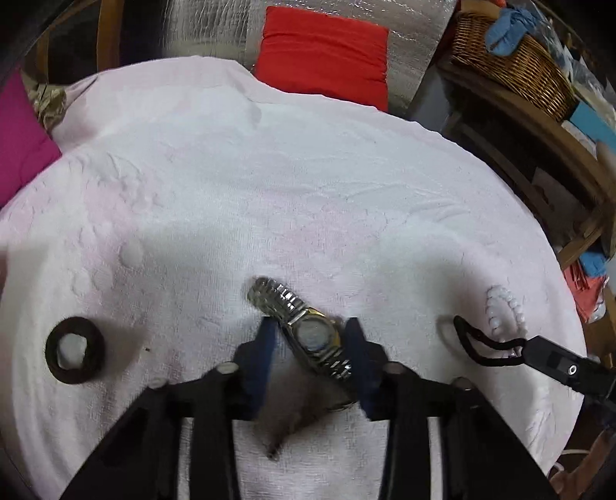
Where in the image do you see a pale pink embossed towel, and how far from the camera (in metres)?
(270, 173), 0.192 metres

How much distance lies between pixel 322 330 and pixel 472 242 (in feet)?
0.612

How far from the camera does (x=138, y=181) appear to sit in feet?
0.529

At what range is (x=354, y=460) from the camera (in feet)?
0.282

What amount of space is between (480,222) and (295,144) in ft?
0.790

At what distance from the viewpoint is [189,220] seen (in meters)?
0.148

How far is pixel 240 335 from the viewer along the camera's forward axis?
0.381 ft

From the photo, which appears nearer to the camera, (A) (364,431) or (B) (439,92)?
(A) (364,431)

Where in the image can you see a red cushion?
[323, 54]

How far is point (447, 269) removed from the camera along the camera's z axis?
0.168 meters

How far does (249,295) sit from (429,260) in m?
0.135

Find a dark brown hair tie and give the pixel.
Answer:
(75, 350)

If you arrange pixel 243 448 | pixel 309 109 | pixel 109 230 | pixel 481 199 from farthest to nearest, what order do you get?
pixel 309 109 → pixel 481 199 → pixel 109 230 → pixel 243 448

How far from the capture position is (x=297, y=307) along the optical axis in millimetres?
121

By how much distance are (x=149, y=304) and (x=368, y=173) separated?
8.75 inches

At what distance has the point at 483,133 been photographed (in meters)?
0.674

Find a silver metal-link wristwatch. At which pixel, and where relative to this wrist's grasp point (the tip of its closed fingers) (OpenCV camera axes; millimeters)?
[308,333], offset (1, -1, -16)

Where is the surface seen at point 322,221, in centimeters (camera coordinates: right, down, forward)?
(1.1, -3.1, 16.8)

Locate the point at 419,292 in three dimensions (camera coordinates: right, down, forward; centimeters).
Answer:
(7.7, 1.9, 15.0)

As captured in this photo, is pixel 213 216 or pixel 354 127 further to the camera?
pixel 354 127

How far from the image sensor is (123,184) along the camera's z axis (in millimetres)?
155

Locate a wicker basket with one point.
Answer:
(508, 62)
